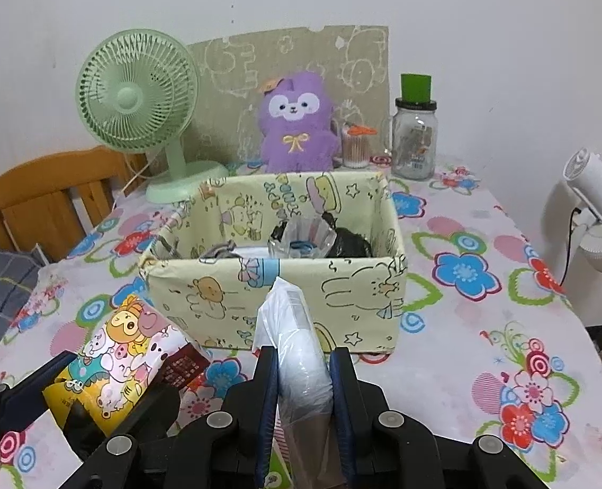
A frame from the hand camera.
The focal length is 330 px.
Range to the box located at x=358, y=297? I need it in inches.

8.4 inches

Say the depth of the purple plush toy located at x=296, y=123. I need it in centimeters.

53.9 centimeters

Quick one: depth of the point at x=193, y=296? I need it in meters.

0.228 meters

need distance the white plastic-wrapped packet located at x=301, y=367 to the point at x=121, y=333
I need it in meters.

0.081 meters

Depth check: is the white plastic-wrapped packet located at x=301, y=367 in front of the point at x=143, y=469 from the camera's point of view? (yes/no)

no

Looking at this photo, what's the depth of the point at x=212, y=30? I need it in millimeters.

547 millimeters

